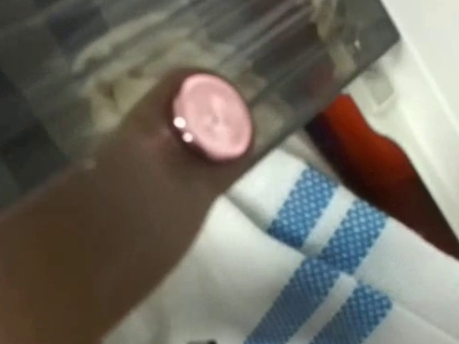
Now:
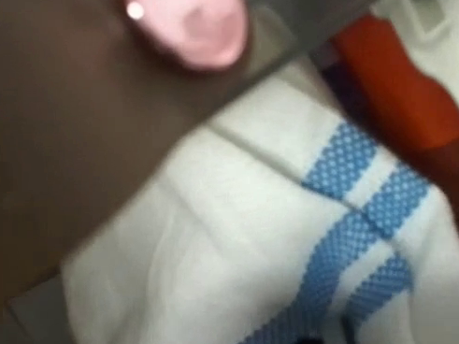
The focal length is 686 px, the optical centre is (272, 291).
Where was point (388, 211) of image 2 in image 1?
[351, 244]
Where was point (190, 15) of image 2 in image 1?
[214, 124]
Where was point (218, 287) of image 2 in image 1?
[222, 308]
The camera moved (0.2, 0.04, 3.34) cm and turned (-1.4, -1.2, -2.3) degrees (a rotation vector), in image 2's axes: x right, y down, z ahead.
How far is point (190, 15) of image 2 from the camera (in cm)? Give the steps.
Match in image 1: (214, 124)
Lens distortion: small
Corrected for the turn = (214, 124) rotated by (1.4, 1.2, 2.3) degrees = (235, 104)
Parallax in y = 104 − 15 = 89 px
Pixels from centre = 104 − 291 = -187 px
Depth = (focal length × move down − pixels from centre × move ahead) / parallax = (686 × 0.04 − (-187) × 3.34) / 89 = (27.44 − (-624.58)) / 89 = 652.02 / 89 = 7.3 cm
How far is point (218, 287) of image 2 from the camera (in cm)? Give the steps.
Match in image 1: (222, 308)
Lens distortion: small
Corrected for the turn = (222, 308) rotated by (1.4, 1.2, 2.3) degrees = (236, 289)
Parallax in x = 236 − 218 = 18 px
Pixels from centre = 236 − 272 = -36 px
Depth = (focal length × move right − pixels from centre × move ahead) / parallax = (686 × 0.2 − (-36) × 3.34) / 18 = (137.2 − (-120.24)) / 18 = 257.44 / 18 = 14.3 cm
